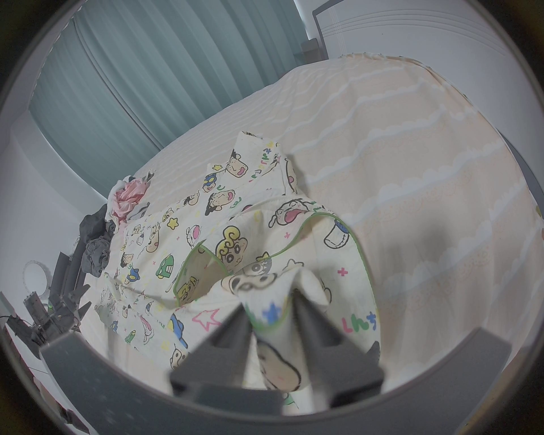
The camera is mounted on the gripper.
What's the camera-distance offset of the surface at (271, 157) beyond the surface at (383, 208)? The surface at (271, 157) is farther by 3.8 inches.
At what distance from the camera does the surface at (368, 212) appear? The depth is 5.0 inches.
Between the surface at (368, 212) and the surface at (252, 204), what's the distance? Just about 4.7 inches.
Estimate how far the surface at (383, 208) lies from the surface at (404, 223) in the physical scene. Looks like 1.0 inches.
the depth at the surface at (252, 204)? Roughly 6.2 inches from the viewpoint.
From where the camera is, is the surface at (404, 223) the more distant one compared to the surface at (290, 189)? no
